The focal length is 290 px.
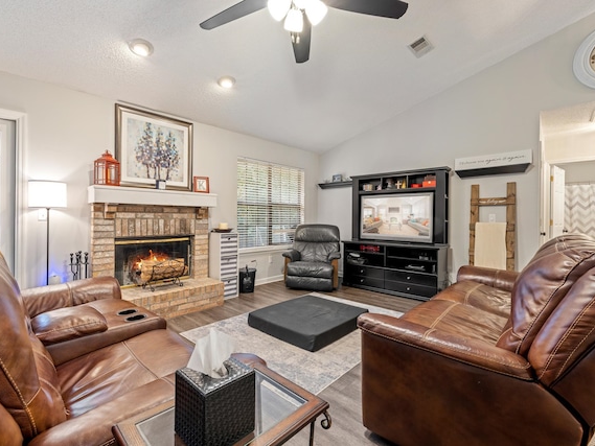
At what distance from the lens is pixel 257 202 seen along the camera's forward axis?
5259mm

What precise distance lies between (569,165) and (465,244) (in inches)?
108

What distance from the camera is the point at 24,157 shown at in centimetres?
289

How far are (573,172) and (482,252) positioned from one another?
108 inches

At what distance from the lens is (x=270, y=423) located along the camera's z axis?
97cm

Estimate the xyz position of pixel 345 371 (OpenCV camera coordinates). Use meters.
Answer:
(0.37, 1.16, 2.32)

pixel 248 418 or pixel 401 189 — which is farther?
pixel 401 189

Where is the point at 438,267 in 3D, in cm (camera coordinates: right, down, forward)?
(204, 65, 435)

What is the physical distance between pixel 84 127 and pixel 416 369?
3940mm

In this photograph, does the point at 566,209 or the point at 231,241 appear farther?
the point at 566,209

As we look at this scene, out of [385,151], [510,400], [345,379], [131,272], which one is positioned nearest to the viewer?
[510,400]

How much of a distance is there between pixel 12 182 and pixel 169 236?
5.51 feet

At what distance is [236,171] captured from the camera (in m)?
4.85

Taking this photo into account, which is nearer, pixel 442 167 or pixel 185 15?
pixel 185 15

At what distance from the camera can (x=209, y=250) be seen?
14.1 ft

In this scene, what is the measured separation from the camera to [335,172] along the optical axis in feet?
20.0

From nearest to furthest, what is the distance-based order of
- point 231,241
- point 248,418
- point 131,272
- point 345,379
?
point 248,418 → point 345,379 → point 131,272 → point 231,241

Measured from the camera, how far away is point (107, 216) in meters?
3.34

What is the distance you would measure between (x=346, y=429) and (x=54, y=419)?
1439 millimetres

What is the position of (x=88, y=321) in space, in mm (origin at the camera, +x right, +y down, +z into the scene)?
(-1106, 518, 1519)

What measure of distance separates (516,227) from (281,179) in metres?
3.76

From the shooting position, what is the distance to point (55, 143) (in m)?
3.09

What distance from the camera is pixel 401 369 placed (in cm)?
149
